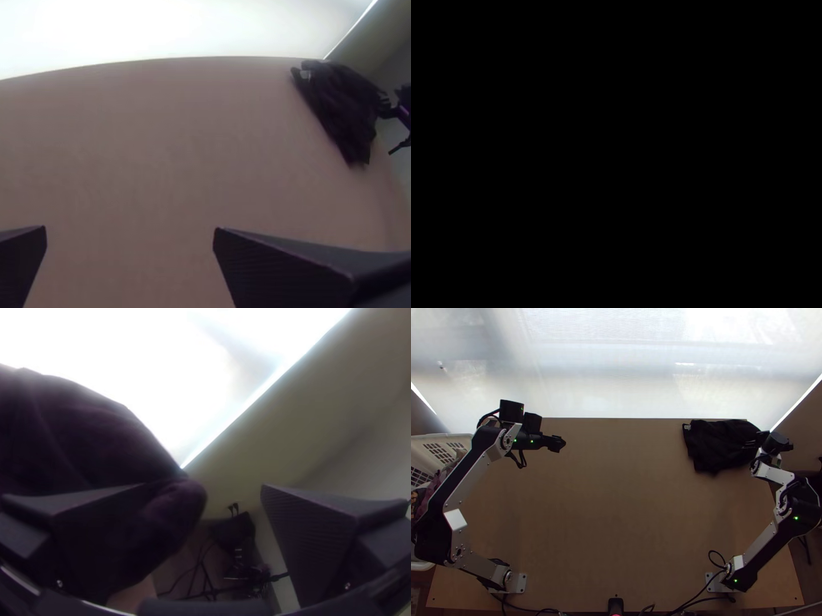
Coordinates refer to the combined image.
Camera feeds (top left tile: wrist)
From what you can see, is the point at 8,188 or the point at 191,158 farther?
the point at 191,158

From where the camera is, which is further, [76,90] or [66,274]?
[76,90]

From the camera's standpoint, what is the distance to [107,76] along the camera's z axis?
1.192 ft

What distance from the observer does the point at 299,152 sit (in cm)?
48.0

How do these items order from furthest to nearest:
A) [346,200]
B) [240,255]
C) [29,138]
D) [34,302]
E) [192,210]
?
[346,200] > [192,210] > [29,138] > [34,302] > [240,255]

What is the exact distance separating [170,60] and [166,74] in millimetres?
37

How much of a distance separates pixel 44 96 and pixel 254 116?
31.5cm

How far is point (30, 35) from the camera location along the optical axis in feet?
1.293

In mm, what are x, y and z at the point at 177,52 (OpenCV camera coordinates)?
(-57, -237, 647)

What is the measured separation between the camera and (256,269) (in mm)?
84

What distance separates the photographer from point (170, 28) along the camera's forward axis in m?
0.560

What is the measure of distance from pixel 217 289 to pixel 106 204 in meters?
0.155

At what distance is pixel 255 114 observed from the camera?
46.9 centimetres

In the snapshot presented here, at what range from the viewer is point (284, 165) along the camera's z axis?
44.6 centimetres

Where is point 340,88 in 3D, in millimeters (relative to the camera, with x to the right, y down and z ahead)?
(327, -151, 618)

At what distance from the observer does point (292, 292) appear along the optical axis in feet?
0.218

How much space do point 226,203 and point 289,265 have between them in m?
0.290
